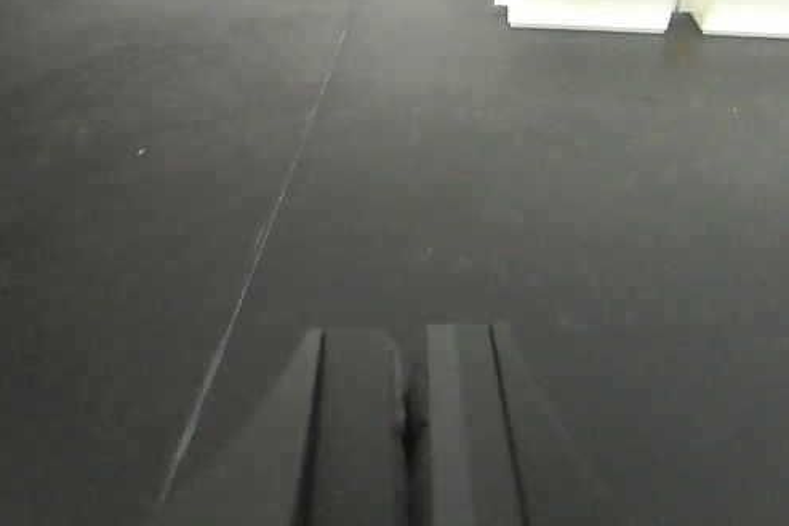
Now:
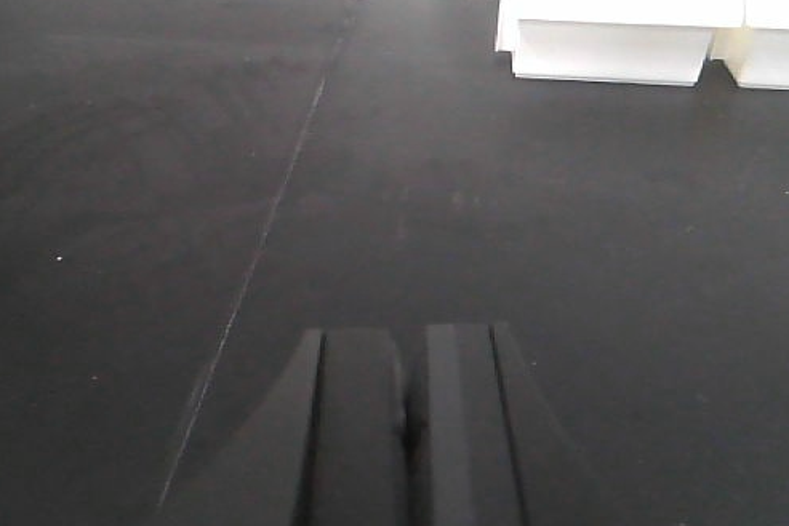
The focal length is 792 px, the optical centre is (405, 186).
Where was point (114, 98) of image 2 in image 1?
[169, 40]
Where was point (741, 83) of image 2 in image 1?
[705, 31]
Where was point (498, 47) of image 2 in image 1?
[496, 2]
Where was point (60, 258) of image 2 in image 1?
[140, 151]
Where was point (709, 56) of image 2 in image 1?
[678, 9]
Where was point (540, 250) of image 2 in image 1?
[527, 148]
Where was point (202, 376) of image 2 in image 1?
[262, 227]
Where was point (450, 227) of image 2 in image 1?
[454, 133]
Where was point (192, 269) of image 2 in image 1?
[247, 159]
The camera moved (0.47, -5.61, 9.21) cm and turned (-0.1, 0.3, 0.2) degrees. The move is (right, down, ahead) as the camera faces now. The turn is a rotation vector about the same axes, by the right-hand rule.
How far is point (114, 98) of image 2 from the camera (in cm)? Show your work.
Match in image 1: (169, 40)
Lens distortion: small
Corrected for the turn = (169, 40) rotated by (0.1, -0.3, -0.2) degrees = (164, 39)
Parallax in y = 39 - 98 = -59 px
Pixels from centre = 39 - 186 = -147 px
Depth = (focal length * move down - pixels from centre * move ahead) / parallax = (792 * (-5.61) - (-147) * 9.21) / (-59) = (-4443.12 - (-1353.87)) / (-59) = -3089.25 / (-59) = 52.4 cm
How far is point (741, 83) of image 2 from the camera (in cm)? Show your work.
Match in image 1: (705, 31)
Lens distortion: small
Corrected for the turn = (705, 31) rotated by (0.1, -0.3, -0.2) degrees = (700, 29)
Parallax in y = 29 - 83 = -54 px
Pixels from centre = 29 - 186 = -157 px
Depth = (focal length * move down - pixels from centre * move ahead) / parallax = (792 * (-5.61) - (-157) * 9.21) / (-54) = (-4443.12 - (-1445.97)) / (-54) = -2997.15 / (-54) = 55.5 cm
